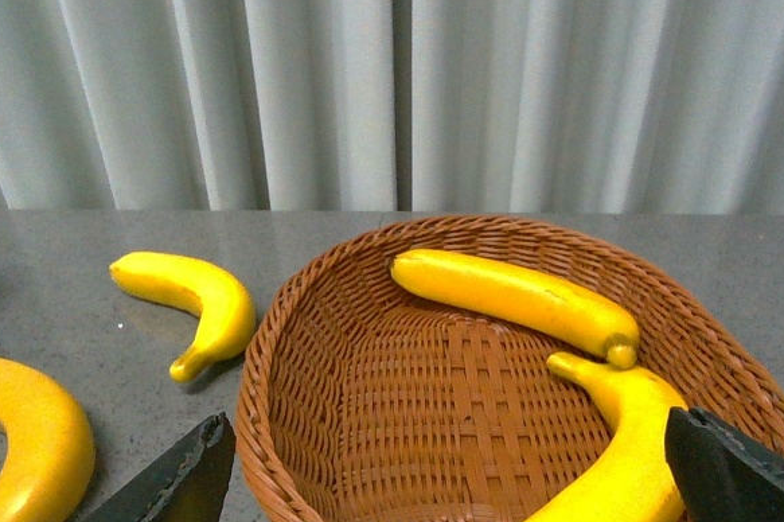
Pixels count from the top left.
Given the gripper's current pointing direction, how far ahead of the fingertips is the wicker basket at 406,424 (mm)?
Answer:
161 mm
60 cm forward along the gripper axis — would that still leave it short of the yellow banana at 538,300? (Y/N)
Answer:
N
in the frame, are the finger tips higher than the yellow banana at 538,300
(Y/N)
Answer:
N
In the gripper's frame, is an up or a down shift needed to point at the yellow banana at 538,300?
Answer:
down
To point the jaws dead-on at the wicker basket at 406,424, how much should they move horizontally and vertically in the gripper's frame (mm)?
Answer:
right 1 mm, down 149 mm
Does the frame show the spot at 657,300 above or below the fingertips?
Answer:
above
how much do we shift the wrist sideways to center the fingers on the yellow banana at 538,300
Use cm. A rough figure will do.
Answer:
right 9 cm
